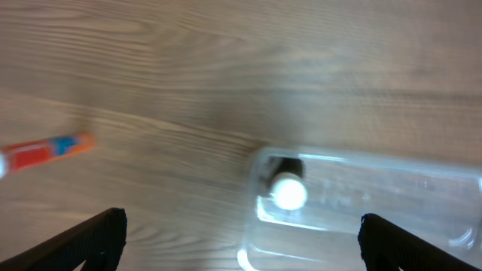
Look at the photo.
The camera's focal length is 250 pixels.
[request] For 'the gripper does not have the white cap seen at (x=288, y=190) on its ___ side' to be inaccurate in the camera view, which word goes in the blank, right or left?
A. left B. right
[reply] B
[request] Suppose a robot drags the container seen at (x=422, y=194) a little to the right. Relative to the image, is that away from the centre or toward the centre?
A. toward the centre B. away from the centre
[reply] B
